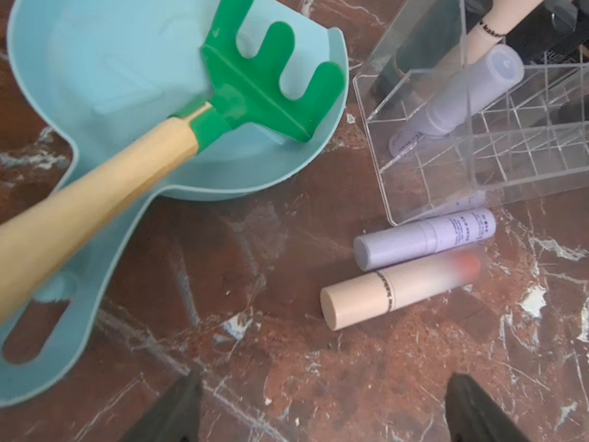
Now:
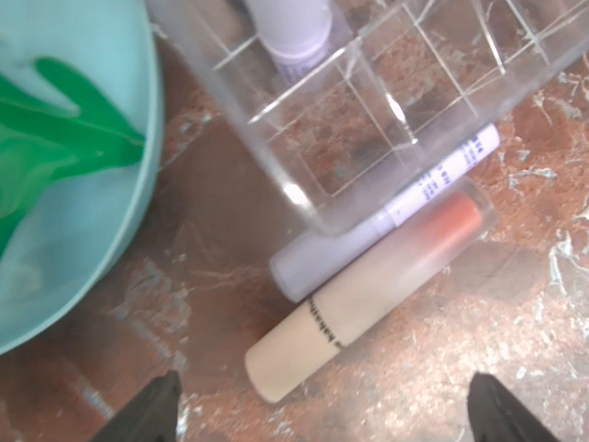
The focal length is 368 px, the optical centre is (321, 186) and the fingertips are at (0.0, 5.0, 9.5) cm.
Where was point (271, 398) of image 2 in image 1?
[337, 324]
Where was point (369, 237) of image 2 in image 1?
[421, 250]
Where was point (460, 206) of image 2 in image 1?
[472, 256]
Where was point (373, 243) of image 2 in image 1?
[422, 254]
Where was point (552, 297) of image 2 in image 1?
[498, 347]
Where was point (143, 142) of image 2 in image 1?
[311, 135]
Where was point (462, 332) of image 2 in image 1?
[446, 347]
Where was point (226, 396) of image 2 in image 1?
[282, 324]
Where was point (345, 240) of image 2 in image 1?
[408, 244]
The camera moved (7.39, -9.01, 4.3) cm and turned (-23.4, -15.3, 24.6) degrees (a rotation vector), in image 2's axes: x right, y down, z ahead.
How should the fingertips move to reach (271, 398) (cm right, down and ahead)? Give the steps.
Match in image 1: (337, 324)
Lens distortion: small
Corrected for the turn = (337, 324) rotated by (23.4, 15.3, -24.6) degrees = (459, 134)
Parallax in y = 134 - 398 = -264 px
Pixels from centre = 134 - 186 = -52 px
Depth = (focal length × move down - pixels from centre × move ahead) / parallax = (368 × (-9.01) - (-52) × 4.3) / (-264) = (-3315.68 - (-223.6)) / (-264) = -3092.08 / (-264) = 11.7 cm
Right of the camera ≈ -1.6 cm
Down from the camera ≈ 6.3 cm
From the fingertips = (right, down, depth) - fingertips = (-1.6, 6.3, 11.7) - (0.0, 5.0, 9.5) = (-1.6, 1.3, 2.2) cm
Between the fingers? no
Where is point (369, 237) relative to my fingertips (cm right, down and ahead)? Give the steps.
Match in image 1: (421, 250)
Lens distortion: small
Corrected for the turn = (421, 250) rotated by (23.4, 15.3, -24.6) degrees = (529, 19)
Parallax in y = 19 - 237 = -218 px
Pixels from centre = 19 - 186 = -167 px
Depth = (focal length × move down - pixels from centre × move ahead) / parallax = (368 × (-9.01) - (-167) × 4.3) / (-218) = (-3315.68 - (-718.1)) / (-218) = -2597.58 / (-218) = 11.9 cm
Right of the camera = (x - centre x) × depth / focal length = (369 - 321) × 11.9 / 368 = 1.6 cm
Down from the camera = (y - centre y) × depth / focal length = (237 - 186) × 11.9 / 368 = 1.6 cm
From the fingertips = (right, down, depth) - fingertips = (1.6, 1.6, 11.9) - (0.0, 5.0, 9.5) = (1.6, -3.4, 2.4) cm
Between the fingers? no
